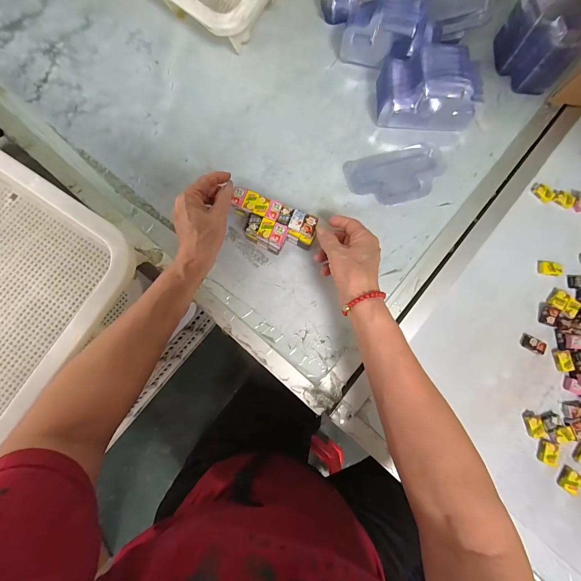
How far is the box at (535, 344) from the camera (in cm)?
38.6
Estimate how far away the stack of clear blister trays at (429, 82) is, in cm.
41.5
